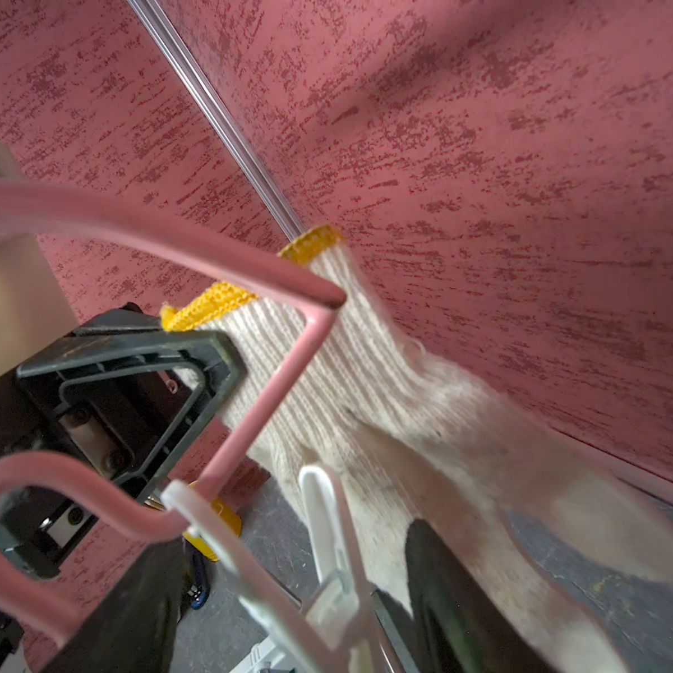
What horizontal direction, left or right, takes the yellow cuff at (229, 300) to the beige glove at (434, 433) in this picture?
right
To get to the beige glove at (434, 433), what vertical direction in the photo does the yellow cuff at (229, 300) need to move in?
down
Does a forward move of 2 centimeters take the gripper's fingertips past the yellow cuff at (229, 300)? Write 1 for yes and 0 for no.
0
